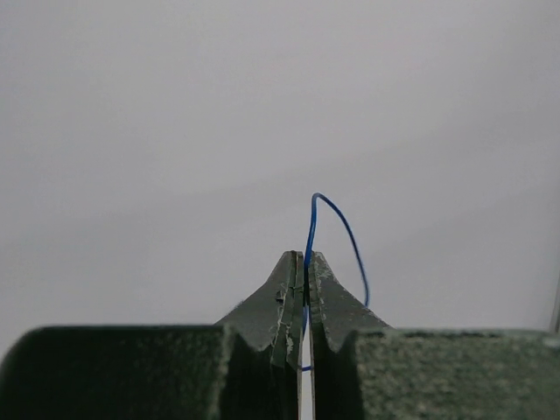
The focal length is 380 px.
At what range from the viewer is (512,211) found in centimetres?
65.3

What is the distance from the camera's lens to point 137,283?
17.78 inches

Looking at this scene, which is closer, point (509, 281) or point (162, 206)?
point (162, 206)

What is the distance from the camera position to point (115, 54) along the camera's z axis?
36.9 centimetres

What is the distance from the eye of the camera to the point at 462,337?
0.104ft

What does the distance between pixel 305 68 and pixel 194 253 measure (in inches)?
9.96

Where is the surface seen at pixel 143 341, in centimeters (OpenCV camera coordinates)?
(-1.2, 1.1, 3.4)

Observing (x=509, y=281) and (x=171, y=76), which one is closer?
(x=171, y=76)

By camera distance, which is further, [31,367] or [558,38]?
[558,38]

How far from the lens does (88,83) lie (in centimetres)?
37.0

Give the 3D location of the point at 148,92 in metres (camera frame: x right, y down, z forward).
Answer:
(-0.130, -0.117, 0.390)

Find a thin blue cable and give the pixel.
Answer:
(311,223)

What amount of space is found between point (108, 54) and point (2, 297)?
26.6 cm

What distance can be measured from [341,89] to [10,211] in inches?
14.71

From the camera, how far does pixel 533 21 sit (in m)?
0.532

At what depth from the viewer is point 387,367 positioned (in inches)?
1.20

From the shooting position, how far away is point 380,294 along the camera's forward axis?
599 mm

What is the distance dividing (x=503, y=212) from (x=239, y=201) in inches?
19.01
